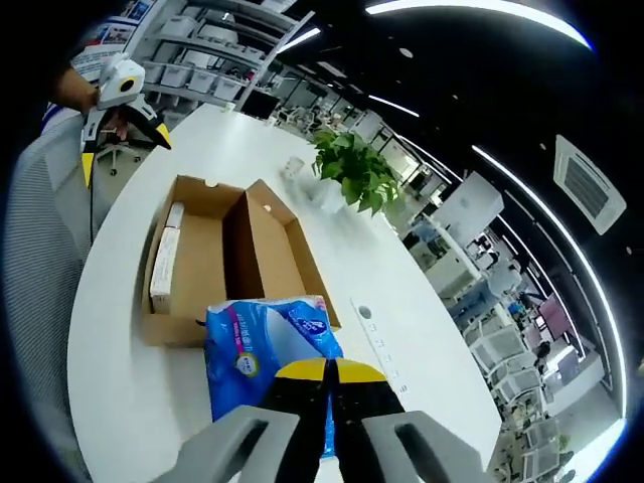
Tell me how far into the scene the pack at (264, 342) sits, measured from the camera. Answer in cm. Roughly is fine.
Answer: From where the picture was taken, the pack at (264, 342) is about 13 centimetres away.
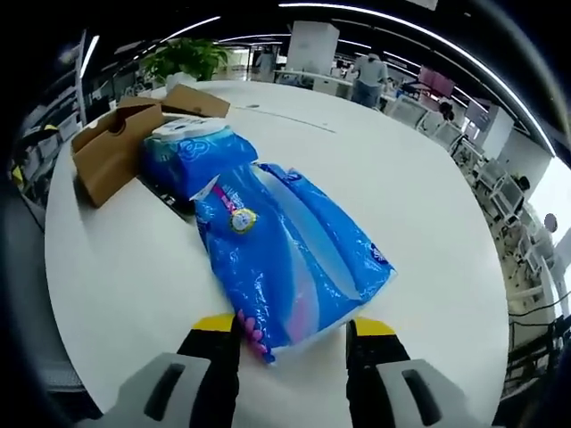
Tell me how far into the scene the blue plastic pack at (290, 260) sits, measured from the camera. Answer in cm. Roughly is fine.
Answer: From where the picture was taken, the blue plastic pack at (290, 260) is about 9 centimetres away.
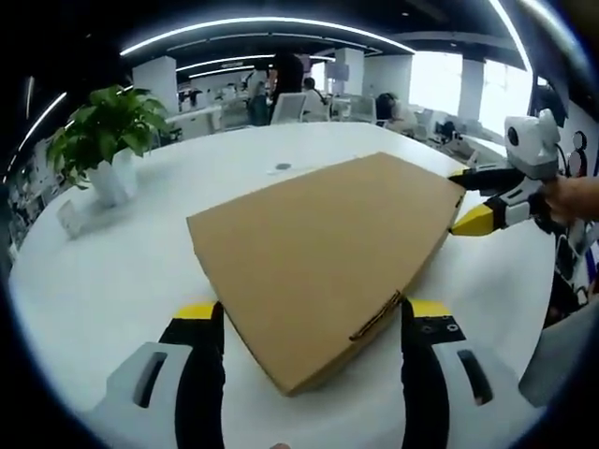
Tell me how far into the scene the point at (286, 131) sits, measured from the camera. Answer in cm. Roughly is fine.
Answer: From where the picture was taken, the point at (286, 131) is about 79 centimetres away.
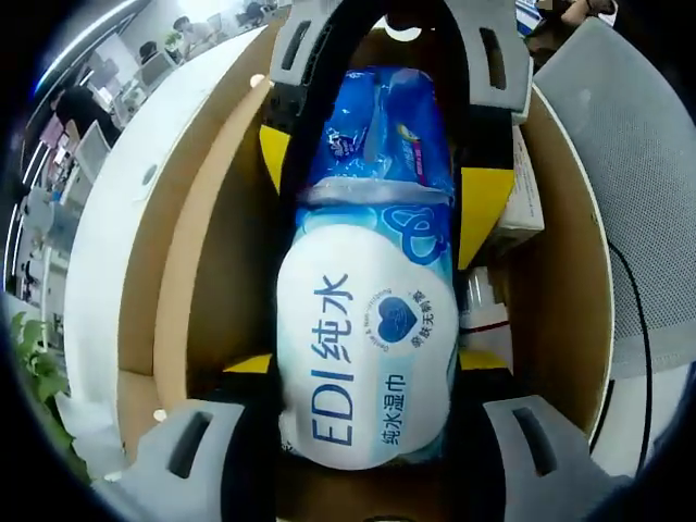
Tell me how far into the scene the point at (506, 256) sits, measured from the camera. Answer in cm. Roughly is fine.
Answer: From where the picture was taken, the point at (506, 256) is about 13 centimetres away.
